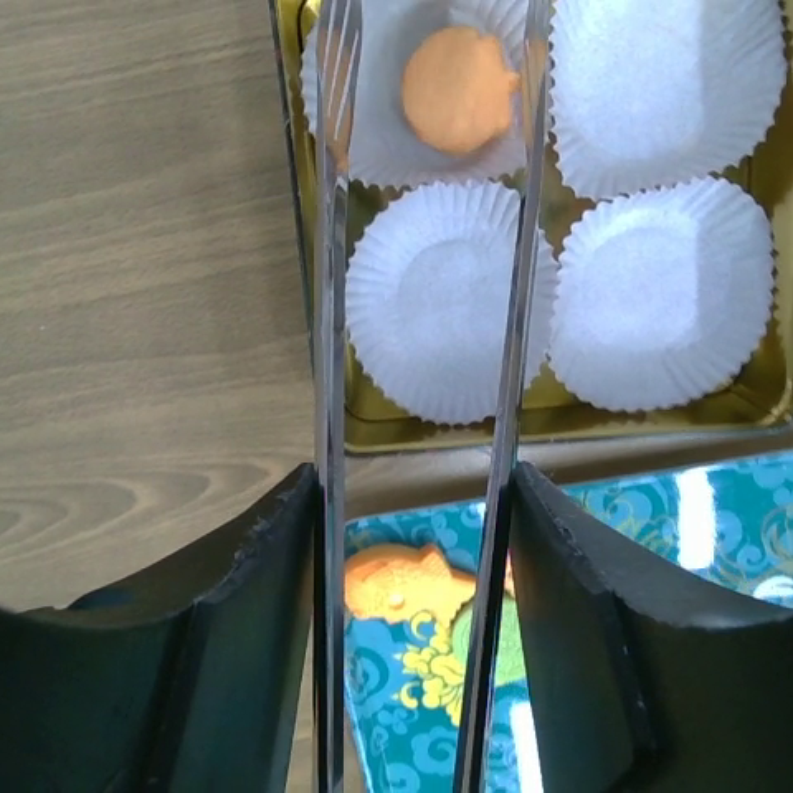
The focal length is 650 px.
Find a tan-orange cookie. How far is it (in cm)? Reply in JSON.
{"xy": [458, 81], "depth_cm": 22.7}
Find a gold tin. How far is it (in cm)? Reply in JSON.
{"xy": [777, 174], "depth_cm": 22.0}
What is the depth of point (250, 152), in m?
0.255
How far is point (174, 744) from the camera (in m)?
0.065
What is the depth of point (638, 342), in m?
0.252
